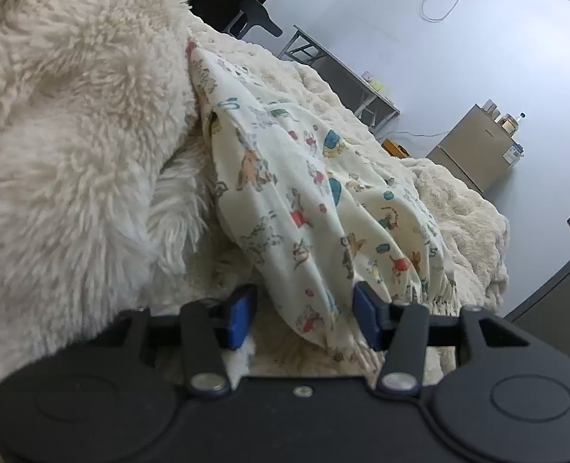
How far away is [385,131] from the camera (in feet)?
7.009

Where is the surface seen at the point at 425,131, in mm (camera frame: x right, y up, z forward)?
(935, 664, 1956)

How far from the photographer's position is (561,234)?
142.0 centimetres

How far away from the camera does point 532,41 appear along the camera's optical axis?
4.637 ft

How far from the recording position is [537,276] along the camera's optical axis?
1515mm

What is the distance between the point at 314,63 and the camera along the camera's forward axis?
2.458 m

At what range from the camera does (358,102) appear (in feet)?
6.335

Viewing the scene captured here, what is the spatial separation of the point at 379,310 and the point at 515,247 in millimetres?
2034

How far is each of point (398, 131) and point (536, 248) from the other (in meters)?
1.226

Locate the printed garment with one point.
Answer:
(293,198)

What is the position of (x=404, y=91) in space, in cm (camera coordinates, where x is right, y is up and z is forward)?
(84.0, 98.9, 203.4)

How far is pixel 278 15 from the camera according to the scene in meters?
2.237

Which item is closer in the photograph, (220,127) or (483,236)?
(220,127)

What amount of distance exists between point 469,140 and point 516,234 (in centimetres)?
68.0

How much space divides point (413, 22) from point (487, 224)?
2.040 metres

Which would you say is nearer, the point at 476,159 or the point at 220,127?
the point at 220,127

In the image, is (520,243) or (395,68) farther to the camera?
(395,68)

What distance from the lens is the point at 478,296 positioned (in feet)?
1.845
